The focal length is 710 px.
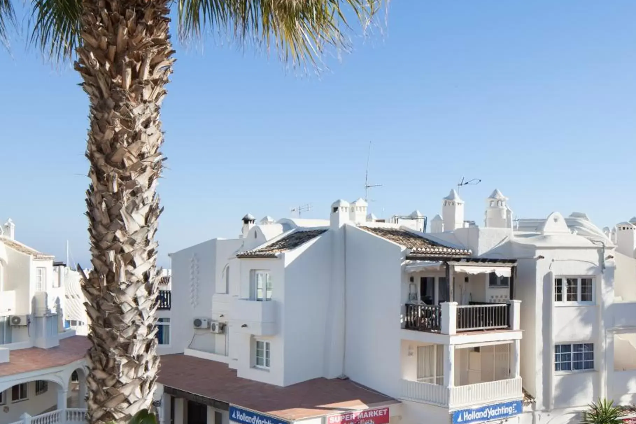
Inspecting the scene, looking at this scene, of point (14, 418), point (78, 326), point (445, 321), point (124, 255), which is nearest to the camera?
point (124, 255)

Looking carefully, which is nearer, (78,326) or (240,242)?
(240,242)

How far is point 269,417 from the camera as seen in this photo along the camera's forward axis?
2138 centimetres

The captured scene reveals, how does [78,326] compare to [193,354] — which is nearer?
[193,354]

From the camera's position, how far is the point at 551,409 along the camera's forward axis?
24.9 meters

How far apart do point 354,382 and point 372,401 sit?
253cm

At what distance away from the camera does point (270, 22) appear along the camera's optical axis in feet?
27.5

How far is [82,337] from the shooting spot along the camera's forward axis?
3977 centimetres

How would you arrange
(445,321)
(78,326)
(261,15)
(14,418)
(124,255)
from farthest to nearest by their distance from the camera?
(78,326)
(14,418)
(445,321)
(261,15)
(124,255)

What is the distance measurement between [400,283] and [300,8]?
17692 mm

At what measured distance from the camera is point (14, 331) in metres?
33.7

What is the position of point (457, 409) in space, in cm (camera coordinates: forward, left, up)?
(2230, -449, -637)

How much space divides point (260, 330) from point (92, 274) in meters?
19.8

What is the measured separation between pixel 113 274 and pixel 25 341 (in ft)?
99.2

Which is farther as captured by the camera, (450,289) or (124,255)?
(450,289)

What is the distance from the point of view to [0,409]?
30.0 metres

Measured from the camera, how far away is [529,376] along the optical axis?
25.4 metres

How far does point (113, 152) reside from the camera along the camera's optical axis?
6857mm

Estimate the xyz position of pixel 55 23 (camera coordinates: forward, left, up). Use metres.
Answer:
(9.30, 3.26, 2.33)

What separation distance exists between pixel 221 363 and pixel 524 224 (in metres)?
15.8

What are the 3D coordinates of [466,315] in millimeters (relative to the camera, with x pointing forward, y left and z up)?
(24201, -5161, -3588)

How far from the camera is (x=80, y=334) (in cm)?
4135

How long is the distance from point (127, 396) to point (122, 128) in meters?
2.52
